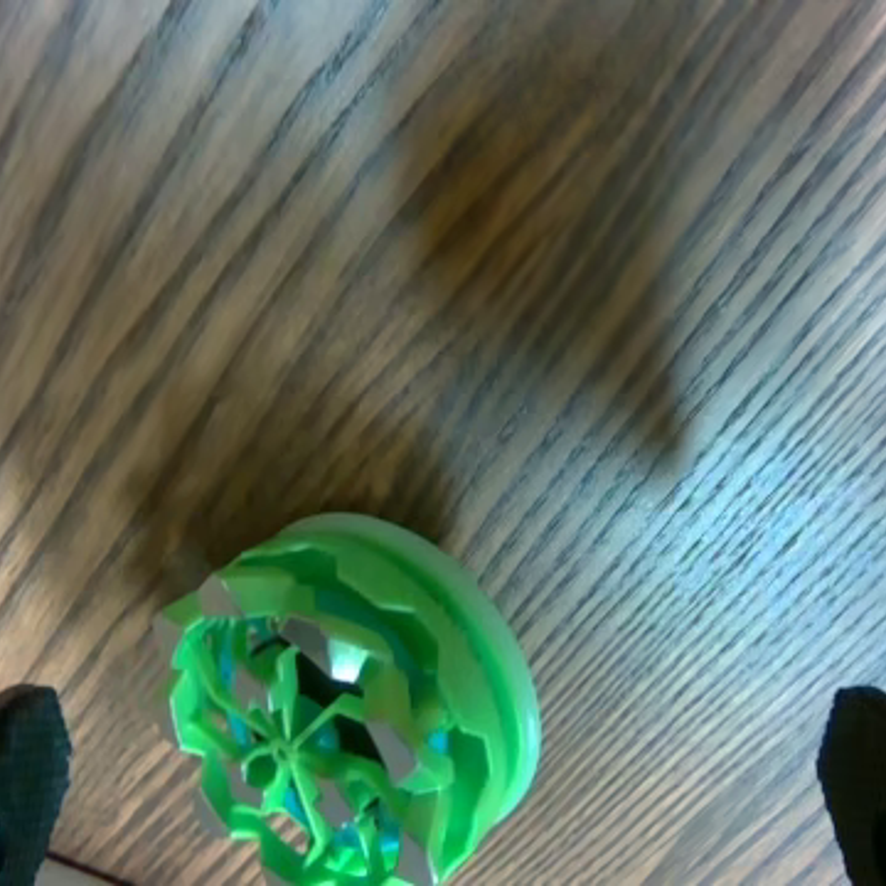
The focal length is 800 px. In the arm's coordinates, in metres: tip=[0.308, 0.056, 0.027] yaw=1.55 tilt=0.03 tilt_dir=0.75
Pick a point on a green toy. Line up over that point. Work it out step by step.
Green toy: at (353, 692)
Where the gripper would land: (429, 732)
Offset right in the picture ~ -0.009 m
Offset up in the picture ~ 0.003 m
Picture right, in the arm's axes = (cos(yaw), sin(yaw)) = (cos(1.55), sin(1.55)) = (0.021, 1.000)
Picture up, in the arm's axes = (-sin(yaw), cos(yaw)) = (-1.000, 0.021)
Move = offset right * picture right + offset up * picture up = -0.009 * (0.021, 1.000) + 0.003 * (-1.000, 0.021) = (-0.003, -0.009) m
New position = tip + move = (0.308, 0.056) + (-0.003, -0.009) = (0.305, 0.047) m
Distance to move = sqrt((-0.003)**2 + (-0.009)**2) = 0.009 m
Lined up before moving (within 0.02 m)? 0.009 < 0.02, so yes
